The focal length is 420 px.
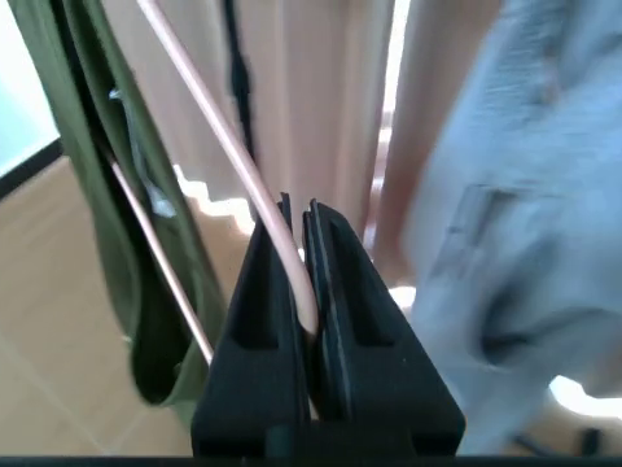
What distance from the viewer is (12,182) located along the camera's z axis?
1.491 m

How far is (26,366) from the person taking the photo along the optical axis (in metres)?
1.107

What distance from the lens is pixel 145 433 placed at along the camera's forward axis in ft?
3.279

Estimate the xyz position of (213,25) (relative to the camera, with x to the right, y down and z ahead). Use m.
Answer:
(-0.180, -0.382, 0.750)

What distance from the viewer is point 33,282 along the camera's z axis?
49.36 inches

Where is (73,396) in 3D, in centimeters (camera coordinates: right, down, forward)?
(-63.9, 43.8, 105.7)

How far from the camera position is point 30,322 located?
1.181 metres

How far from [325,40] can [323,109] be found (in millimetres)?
141

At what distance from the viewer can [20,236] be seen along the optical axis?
53.25 inches

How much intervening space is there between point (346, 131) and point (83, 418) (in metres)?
0.968

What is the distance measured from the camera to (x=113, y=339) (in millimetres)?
1144

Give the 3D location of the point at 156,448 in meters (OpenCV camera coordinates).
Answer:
(-0.379, 0.526, 0.984)

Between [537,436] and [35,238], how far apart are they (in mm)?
1552

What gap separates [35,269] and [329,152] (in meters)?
1.056

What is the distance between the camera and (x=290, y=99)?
2.670 feet

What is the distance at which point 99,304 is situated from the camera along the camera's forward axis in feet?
3.944
